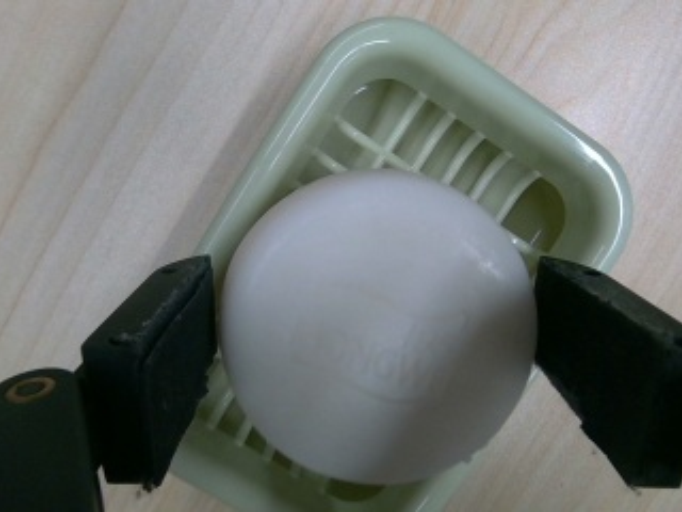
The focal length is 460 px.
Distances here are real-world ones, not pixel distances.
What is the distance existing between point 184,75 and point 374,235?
0.286 ft

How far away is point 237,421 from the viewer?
0.123 metres

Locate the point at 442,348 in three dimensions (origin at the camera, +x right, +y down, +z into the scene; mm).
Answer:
(18, 16, 81)

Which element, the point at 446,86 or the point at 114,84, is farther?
the point at 114,84

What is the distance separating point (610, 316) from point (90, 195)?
0.442ft

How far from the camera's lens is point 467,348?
8.2 centimetres

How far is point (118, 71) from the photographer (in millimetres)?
131

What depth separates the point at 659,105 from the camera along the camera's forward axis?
0.138 m

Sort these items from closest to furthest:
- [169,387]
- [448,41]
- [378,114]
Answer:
1. [169,387]
2. [448,41]
3. [378,114]

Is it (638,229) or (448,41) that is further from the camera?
(638,229)

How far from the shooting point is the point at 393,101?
12.6 centimetres

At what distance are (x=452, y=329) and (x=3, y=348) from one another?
0.137 m

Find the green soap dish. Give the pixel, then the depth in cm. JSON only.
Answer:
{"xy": [585, 182], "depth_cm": 11.0}

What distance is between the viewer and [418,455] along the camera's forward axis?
0.274 feet

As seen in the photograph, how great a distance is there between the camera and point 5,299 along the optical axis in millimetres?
137

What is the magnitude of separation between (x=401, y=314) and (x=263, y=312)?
24 mm

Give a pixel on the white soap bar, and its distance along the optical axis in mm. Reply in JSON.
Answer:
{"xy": [376, 321], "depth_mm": 80}

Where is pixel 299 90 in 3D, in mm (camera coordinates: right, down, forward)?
(-10, -38, 105)

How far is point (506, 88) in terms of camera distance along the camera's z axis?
108 millimetres
